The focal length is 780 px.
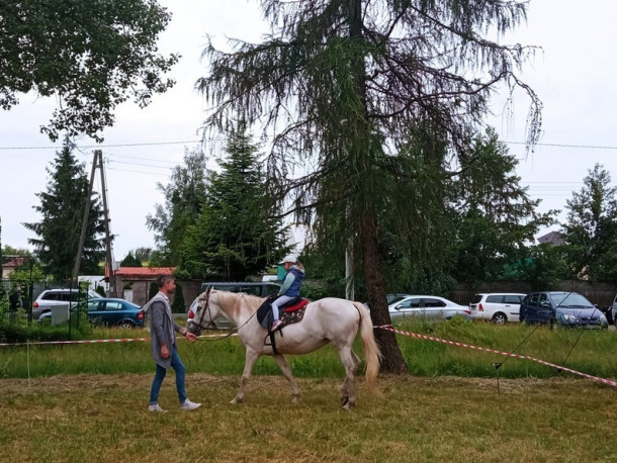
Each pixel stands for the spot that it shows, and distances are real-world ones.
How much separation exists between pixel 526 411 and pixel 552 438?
6.34 ft

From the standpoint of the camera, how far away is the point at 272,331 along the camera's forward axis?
443 inches

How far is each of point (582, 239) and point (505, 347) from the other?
22.0 metres

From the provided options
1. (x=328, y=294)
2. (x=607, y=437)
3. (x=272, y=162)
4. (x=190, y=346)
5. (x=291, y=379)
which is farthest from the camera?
(x=328, y=294)

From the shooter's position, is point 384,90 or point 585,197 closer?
point 384,90

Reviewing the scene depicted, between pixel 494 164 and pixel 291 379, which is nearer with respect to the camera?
pixel 291 379

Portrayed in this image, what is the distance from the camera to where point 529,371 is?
15252mm

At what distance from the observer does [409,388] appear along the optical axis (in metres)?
13.2

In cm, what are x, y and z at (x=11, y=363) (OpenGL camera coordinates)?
(-575, -256, -1497)

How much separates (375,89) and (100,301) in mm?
15543

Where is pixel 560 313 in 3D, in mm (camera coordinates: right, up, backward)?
(8331, -2713, -26550)

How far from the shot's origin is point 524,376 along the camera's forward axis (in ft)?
49.6

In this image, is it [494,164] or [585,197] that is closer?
[494,164]

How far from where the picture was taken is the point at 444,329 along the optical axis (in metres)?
20.7

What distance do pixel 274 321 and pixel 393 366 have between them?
441cm

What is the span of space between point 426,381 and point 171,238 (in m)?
42.3

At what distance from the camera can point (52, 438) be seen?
8347 millimetres

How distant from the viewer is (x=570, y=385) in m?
14.1

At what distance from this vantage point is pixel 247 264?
1479 inches

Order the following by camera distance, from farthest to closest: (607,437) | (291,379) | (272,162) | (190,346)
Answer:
(190,346), (272,162), (291,379), (607,437)

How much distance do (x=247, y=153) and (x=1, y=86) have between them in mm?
5172

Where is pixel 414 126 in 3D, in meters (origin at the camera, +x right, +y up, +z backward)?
(1.87, 1.87, -14.00)

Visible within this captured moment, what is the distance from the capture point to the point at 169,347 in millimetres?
10213
